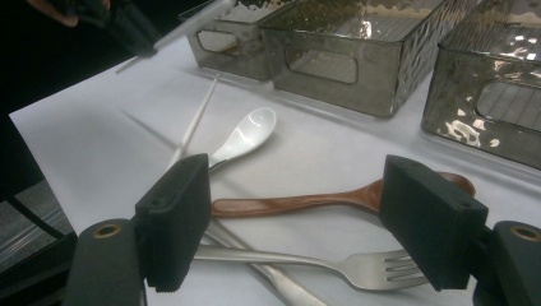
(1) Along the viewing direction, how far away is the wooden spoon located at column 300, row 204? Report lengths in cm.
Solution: The camera is 20.4 cm from the wooden spoon located at column 300, row 204.
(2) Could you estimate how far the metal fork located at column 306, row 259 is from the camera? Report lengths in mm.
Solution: 173 mm or so.
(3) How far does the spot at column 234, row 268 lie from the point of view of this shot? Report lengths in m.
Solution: That's 0.186 m.
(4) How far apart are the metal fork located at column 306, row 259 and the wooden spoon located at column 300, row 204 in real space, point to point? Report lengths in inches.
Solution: The distance is about 1.7 in.
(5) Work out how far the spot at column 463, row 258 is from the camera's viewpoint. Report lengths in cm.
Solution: About 6.9 cm.
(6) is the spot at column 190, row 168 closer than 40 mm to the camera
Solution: No
